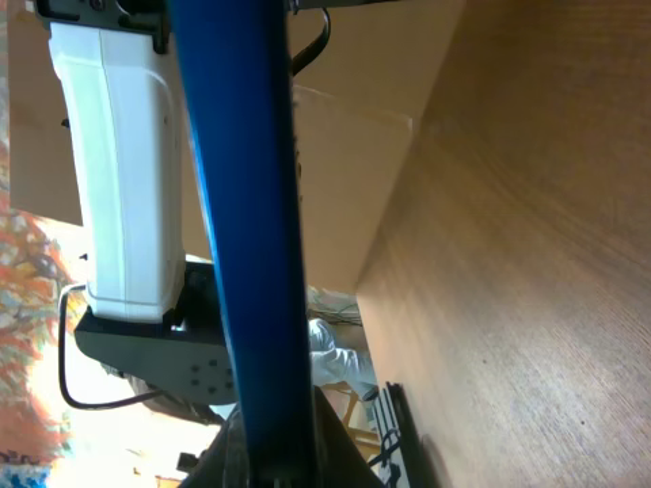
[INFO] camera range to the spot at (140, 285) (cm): 27.3
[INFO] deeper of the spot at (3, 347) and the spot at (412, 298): spot at (3, 347)
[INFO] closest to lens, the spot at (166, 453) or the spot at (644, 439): spot at (644, 439)
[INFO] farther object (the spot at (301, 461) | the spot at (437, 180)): spot at (437, 180)
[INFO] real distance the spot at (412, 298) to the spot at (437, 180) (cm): 18.9
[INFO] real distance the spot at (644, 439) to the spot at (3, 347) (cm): 270.9
